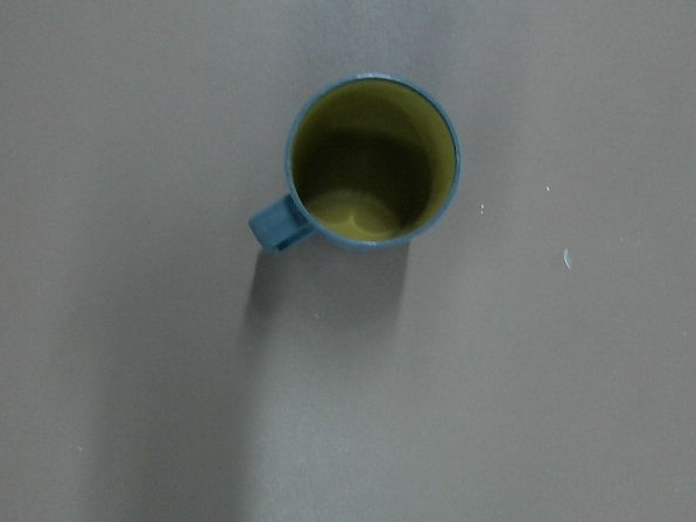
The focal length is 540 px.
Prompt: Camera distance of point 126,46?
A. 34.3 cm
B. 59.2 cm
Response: A. 34.3 cm

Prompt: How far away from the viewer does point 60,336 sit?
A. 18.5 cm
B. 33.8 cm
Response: B. 33.8 cm

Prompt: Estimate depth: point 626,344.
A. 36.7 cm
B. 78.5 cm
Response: A. 36.7 cm

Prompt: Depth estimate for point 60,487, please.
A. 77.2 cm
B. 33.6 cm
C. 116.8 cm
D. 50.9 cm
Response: B. 33.6 cm

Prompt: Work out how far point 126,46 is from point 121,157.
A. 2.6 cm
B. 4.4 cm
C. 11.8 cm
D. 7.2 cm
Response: D. 7.2 cm

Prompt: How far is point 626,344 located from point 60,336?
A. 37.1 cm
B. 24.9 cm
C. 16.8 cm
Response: A. 37.1 cm

